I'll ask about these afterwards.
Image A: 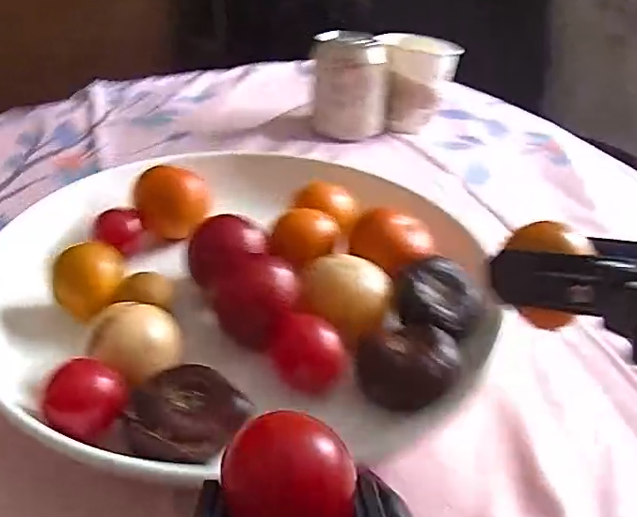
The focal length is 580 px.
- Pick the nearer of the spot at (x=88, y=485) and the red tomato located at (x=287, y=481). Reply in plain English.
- The red tomato located at (x=287, y=481) is closer.
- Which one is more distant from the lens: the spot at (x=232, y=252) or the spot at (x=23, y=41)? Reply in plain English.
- Probably the spot at (x=23, y=41).
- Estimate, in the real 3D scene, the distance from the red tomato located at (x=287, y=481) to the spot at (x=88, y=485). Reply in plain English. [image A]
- They're about 12.8 centimeters apart.
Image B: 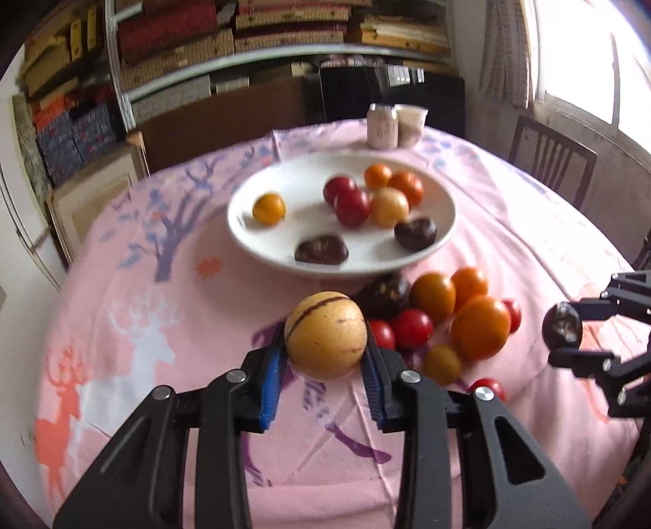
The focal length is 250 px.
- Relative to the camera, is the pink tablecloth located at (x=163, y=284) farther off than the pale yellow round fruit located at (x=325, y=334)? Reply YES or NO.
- YES
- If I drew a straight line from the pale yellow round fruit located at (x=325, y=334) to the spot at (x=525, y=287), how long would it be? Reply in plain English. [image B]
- Around 22.9 centimeters.
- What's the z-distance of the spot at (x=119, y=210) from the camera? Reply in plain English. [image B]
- The camera is 39.6 centimeters from the spot at (x=119, y=210).
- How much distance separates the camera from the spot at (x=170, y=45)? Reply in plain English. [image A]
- Maybe 114.4 centimeters.
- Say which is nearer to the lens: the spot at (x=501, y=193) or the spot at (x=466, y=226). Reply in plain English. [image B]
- The spot at (x=466, y=226) is closest.
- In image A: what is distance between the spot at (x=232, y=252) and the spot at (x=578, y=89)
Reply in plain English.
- roughly 161.7 centimeters
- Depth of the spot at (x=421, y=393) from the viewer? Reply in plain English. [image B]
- I'd say 6.8 centimeters.
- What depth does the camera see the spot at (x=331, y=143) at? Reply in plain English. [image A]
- Roughly 49.9 centimeters.
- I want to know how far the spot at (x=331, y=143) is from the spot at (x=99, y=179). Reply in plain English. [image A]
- Roughly 22.4 centimeters.
